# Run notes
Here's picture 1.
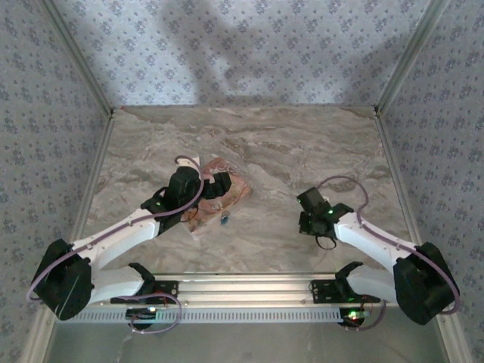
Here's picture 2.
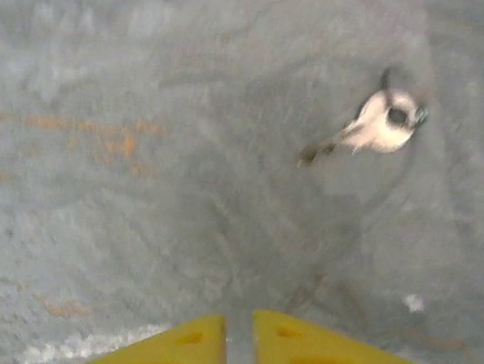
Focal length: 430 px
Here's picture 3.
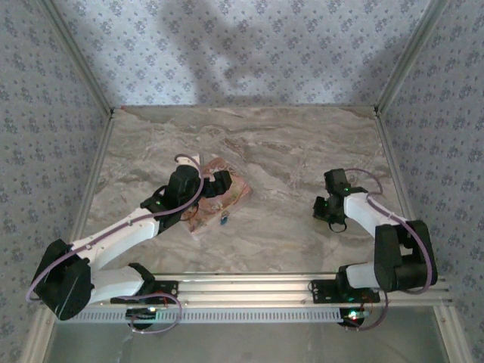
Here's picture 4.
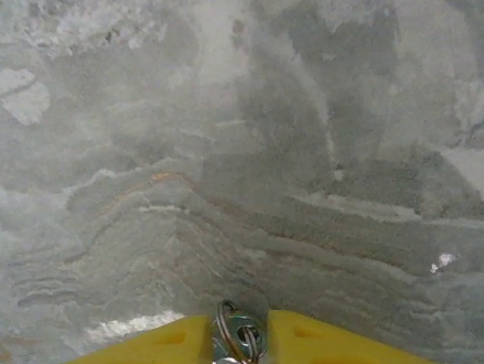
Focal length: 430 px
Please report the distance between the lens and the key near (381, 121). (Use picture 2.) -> Approximately 4.2 in
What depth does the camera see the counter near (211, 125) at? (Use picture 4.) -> Approximately 3.5 in
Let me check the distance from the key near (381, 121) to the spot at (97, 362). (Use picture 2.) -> Approximately 3.2 in
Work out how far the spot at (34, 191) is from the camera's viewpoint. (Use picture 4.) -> Approximately 3.9 in
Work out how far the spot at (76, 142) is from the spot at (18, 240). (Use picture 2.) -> Approximately 1.3 in
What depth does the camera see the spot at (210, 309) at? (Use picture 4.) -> Approximately 3.9 in
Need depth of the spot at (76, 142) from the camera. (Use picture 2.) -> Approximately 4.4 in
